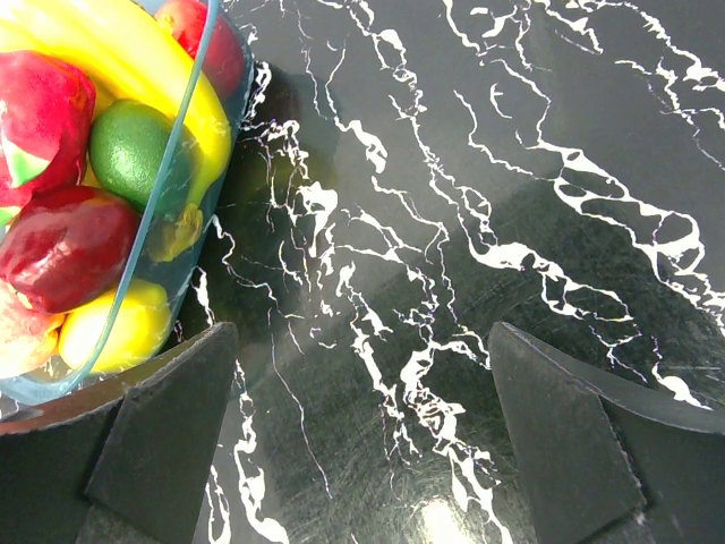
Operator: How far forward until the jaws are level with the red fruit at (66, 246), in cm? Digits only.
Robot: 10.6
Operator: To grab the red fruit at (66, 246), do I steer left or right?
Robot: left
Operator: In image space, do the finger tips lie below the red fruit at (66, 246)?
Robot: yes
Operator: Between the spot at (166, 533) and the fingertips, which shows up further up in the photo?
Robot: the fingertips
